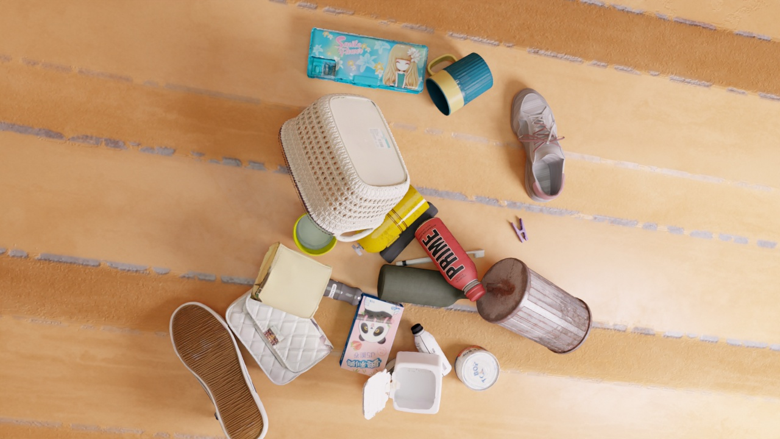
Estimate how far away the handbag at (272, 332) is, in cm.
107.3
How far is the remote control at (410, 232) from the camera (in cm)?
112.5
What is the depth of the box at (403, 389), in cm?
108.4
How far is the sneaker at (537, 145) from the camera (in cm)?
111.2
